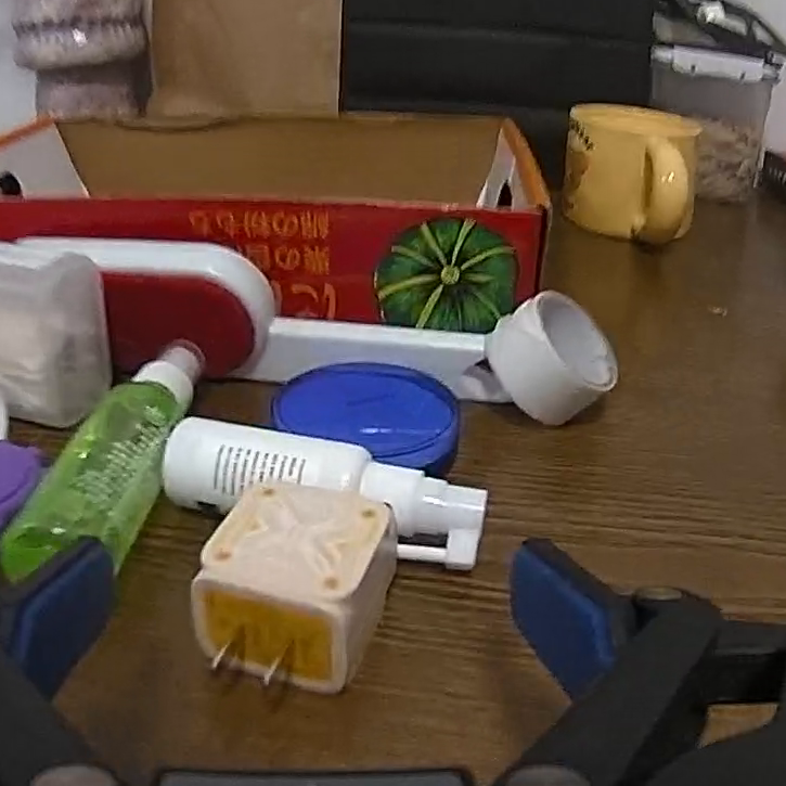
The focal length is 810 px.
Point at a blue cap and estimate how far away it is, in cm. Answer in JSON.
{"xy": [394, 412], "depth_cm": 28.2}
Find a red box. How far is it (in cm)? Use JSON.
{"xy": [351, 211], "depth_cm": 32.8}
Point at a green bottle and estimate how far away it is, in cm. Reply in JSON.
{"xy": [104, 480], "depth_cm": 22.2}
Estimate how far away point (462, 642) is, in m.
0.203
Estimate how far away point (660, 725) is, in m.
0.067
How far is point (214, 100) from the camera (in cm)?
72.9
